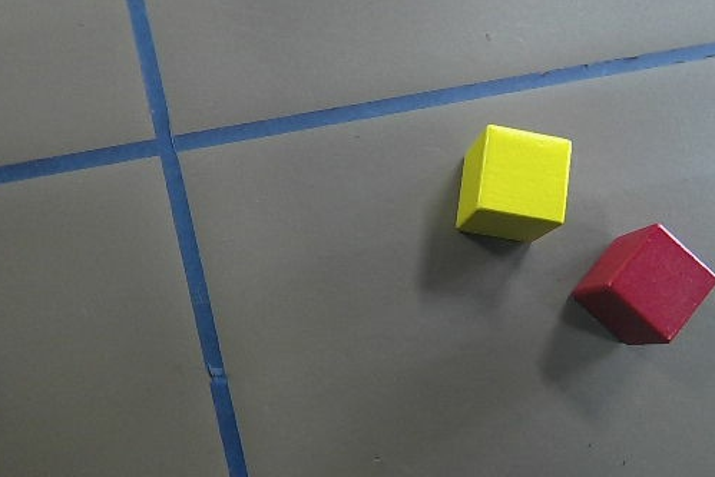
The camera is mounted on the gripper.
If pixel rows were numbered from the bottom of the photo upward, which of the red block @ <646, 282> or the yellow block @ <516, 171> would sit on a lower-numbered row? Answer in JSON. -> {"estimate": "the red block"}
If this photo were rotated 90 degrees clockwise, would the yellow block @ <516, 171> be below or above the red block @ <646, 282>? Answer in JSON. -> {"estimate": "above"}
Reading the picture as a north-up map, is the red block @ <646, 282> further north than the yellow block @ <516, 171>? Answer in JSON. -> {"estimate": "no"}
